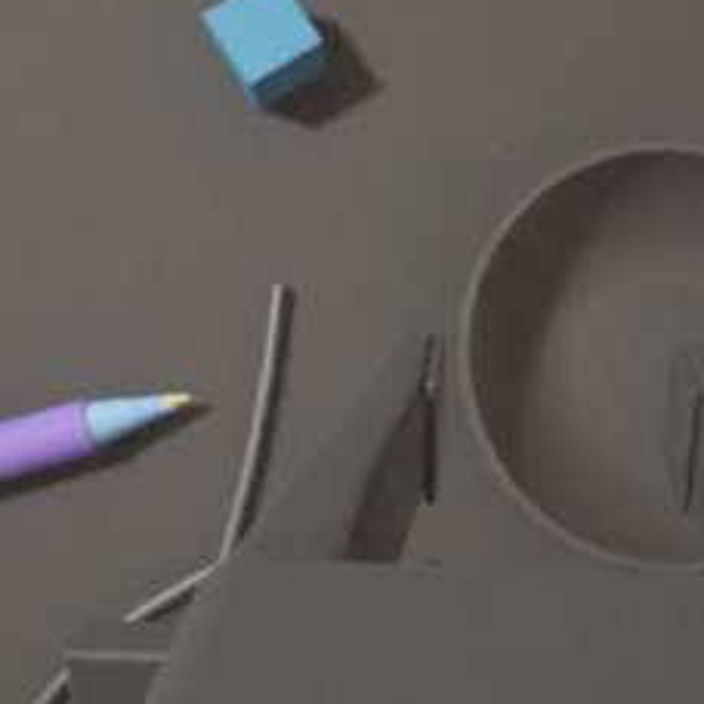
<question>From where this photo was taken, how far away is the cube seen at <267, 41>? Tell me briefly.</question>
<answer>33.6 centimeters, roughly.</answer>
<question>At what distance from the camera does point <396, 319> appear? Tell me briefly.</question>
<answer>Looks like 35.7 centimeters.</answer>
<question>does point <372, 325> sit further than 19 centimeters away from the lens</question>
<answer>Yes</answer>
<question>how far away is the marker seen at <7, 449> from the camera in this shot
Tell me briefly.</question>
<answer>It's 34.0 centimeters away.</answer>
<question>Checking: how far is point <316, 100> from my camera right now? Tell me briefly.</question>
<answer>The camera is 36.3 centimeters from point <316, 100>.</answer>
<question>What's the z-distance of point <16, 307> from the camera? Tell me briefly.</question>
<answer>Approximately 36.1 centimeters.</answer>
